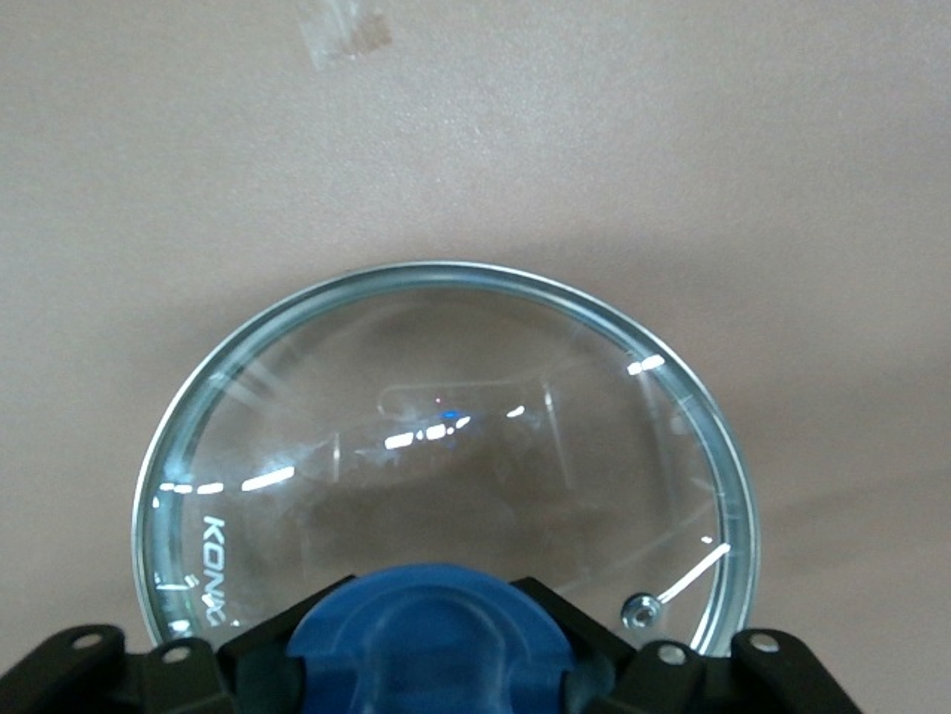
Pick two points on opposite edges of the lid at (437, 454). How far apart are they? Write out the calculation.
Real span ~ 18.2 cm
Edges: (149, 449), (740, 460)
Apparent span = sqrt((740 - 149)**2 + (460 - 449)**2) = 591 px
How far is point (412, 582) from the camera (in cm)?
12.2
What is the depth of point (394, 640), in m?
0.115
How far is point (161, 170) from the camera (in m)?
0.178
